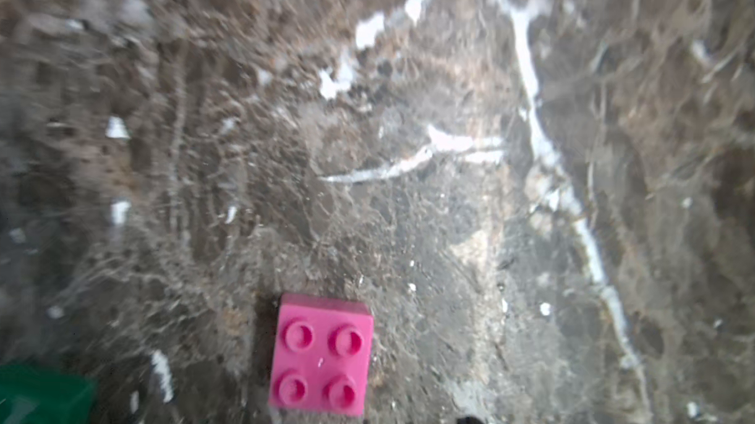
Give a pixel on the pink brick, and its distance along the optical axis in centimeters. -> (318,353), 13.7 cm
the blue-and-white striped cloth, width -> There isn't a blue-and-white striped cloth in this view.
